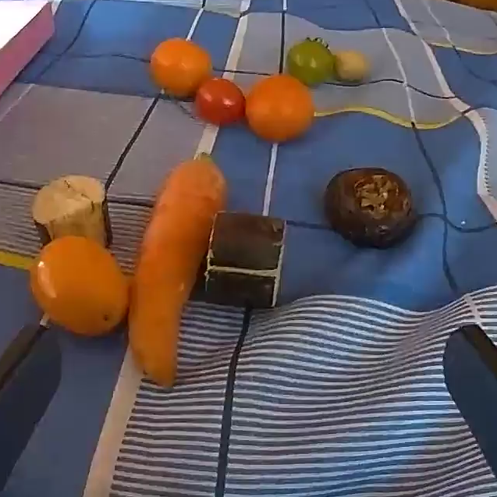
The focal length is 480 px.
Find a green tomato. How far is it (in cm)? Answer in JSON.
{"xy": [310, 62], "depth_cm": 32.5}
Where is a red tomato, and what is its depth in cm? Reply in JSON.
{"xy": [220, 101], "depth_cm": 27.7}
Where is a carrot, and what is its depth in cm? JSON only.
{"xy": [193, 189], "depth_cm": 20.0}
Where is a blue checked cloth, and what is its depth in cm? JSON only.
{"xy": [310, 467], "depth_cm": 12.8}
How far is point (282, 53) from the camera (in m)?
0.373
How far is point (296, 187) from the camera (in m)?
0.243
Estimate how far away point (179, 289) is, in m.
0.169
